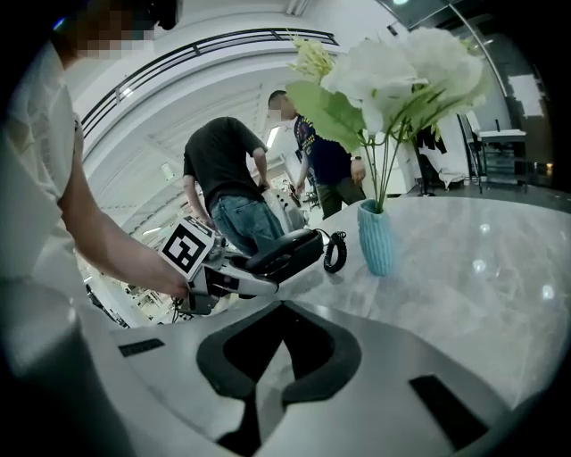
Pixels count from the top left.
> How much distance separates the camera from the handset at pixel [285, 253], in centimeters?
That's 21 cm.
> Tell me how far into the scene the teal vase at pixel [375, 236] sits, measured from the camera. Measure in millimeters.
Approximately 165 mm.
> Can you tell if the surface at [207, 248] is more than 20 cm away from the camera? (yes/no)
no
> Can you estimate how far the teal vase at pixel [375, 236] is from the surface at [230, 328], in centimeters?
19 cm or so.
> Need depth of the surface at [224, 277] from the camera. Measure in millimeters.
181 mm, roughly.
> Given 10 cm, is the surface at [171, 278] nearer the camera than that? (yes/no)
no
